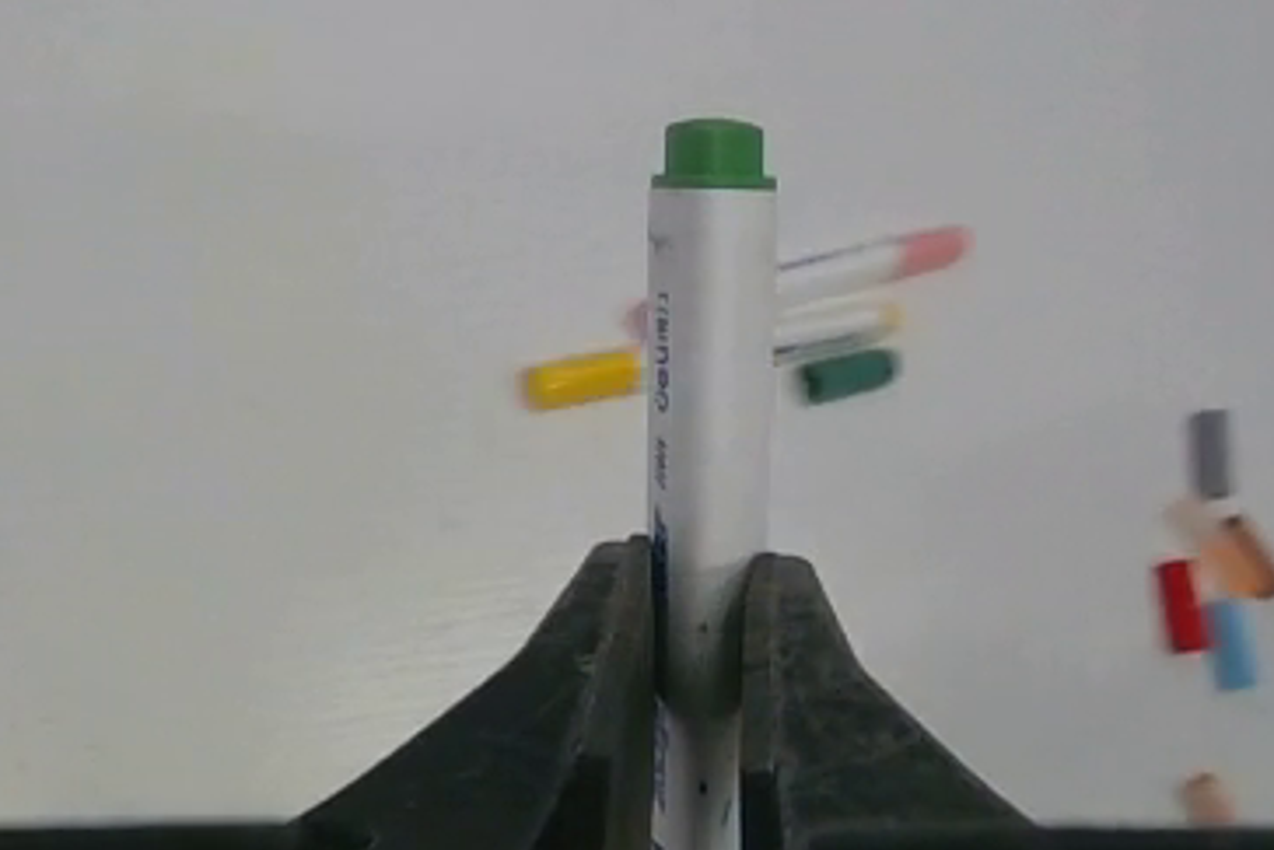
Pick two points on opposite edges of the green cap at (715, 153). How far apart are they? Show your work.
True span ≈ 1.0 cm
Edge pixels: (667, 152), (765, 156)
Span in the image = √((765 − 667)² + (156 − 152)²) = 98 px
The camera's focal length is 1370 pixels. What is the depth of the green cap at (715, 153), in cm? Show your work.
Distance = focal length × true span ÷ span in the image = 1370 × 1.0 ÷ 98 = 14.0 cm
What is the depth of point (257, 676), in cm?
30.8
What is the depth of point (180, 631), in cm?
30.4
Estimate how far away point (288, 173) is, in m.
0.34
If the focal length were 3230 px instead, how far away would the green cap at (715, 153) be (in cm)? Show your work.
Distance = focal length × true span ÷ span in the image = 3230 × 1.0 ÷ 98 = 33.0 cm
